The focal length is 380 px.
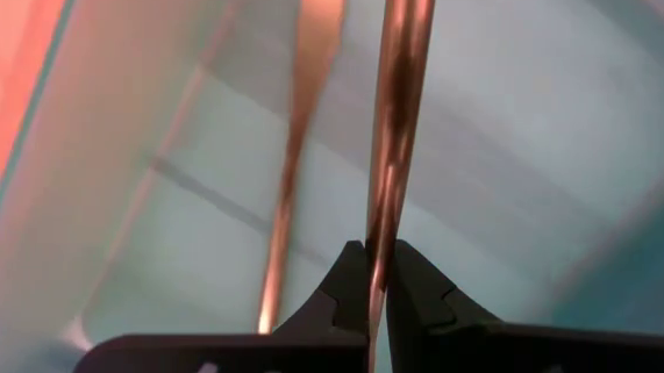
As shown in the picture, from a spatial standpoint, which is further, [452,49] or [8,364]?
[8,364]

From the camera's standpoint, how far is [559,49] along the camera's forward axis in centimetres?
12.9

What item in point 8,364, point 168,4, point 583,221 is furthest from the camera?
point 8,364

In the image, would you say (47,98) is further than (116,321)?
No

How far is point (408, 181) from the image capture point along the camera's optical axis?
0.145 meters

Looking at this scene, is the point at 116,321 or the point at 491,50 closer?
the point at 491,50

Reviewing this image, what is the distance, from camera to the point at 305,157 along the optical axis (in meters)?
0.142

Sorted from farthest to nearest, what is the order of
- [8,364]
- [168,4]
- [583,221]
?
[8,364] > [583,221] > [168,4]

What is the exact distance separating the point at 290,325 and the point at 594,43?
0.138 meters

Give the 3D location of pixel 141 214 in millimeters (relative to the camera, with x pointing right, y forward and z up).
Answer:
(-76, 149, -11)

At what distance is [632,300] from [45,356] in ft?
0.879

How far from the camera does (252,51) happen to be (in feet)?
0.425

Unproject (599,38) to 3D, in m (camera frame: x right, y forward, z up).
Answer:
(0.092, 0.128, 0.051)

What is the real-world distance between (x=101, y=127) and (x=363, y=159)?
97mm

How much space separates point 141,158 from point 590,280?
191 mm

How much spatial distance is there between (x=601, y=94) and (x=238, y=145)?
13.3 cm

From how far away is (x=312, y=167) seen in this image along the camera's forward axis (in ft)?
0.470

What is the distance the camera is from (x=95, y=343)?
171 millimetres

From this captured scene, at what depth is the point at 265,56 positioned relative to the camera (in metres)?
0.130

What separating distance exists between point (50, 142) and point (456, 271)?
6.55 inches

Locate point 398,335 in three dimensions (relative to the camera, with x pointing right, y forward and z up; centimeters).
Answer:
(1.3, 7.4, -3.0)

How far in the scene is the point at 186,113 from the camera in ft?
0.447

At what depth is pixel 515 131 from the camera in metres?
0.139
